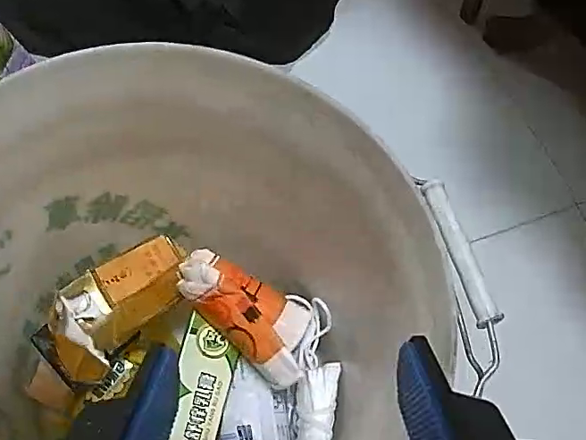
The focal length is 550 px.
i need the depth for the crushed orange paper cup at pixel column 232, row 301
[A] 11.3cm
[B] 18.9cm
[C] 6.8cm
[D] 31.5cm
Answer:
D
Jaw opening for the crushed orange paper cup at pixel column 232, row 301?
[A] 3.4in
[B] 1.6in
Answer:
B
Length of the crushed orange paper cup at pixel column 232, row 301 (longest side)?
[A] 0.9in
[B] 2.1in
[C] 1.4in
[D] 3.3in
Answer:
D
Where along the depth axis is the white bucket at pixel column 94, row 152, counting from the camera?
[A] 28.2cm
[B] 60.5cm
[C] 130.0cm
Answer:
A
